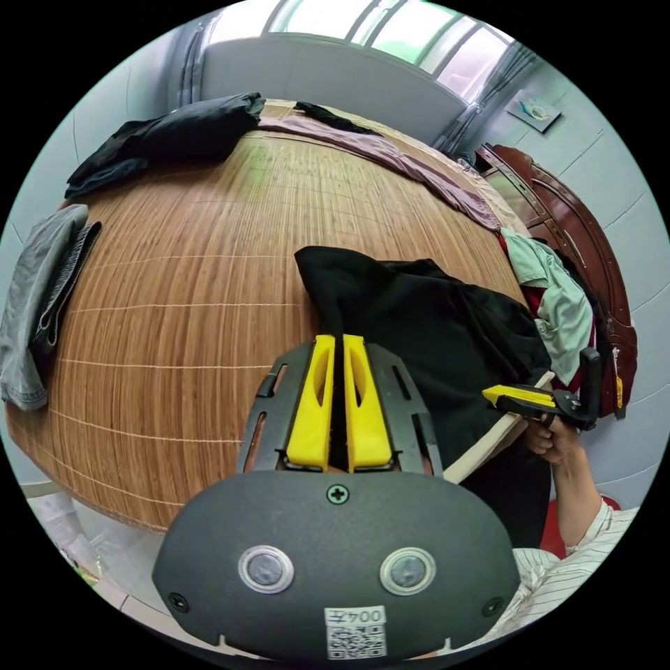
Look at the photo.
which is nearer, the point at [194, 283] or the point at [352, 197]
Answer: the point at [194, 283]
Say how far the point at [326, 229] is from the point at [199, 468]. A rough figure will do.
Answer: about 15 inches
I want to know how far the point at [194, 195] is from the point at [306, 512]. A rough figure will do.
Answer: about 18 inches
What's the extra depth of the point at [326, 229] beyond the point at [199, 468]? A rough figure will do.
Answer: about 6 inches
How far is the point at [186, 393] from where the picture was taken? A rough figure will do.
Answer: about 7 inches
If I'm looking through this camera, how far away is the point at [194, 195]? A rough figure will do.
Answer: about 9 inches
